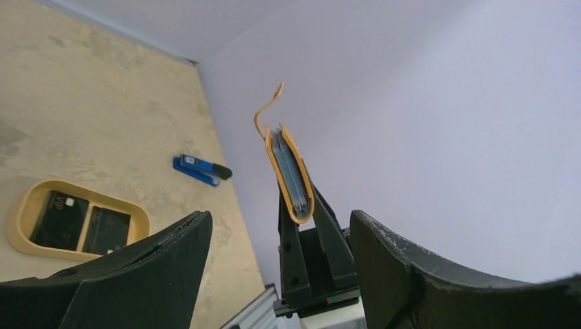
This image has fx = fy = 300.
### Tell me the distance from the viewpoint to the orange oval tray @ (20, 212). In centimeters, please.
37.2

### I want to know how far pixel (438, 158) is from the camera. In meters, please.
0.698

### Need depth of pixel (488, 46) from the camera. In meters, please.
0.663

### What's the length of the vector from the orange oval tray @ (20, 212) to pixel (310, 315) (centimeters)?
39.1

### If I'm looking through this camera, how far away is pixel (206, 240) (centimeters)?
13.9

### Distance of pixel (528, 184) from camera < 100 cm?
yes

